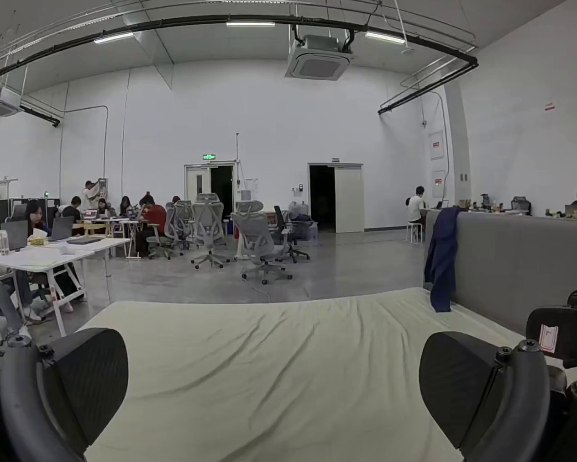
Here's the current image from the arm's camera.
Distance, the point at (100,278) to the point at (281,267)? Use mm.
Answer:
2775 mm.
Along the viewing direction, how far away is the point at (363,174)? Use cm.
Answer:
767.7 cm.
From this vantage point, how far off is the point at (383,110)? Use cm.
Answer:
715.3 cm.
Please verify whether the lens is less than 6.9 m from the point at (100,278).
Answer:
Yes.
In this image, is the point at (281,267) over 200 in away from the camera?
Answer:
No.
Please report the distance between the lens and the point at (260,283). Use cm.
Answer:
336.4 cm.
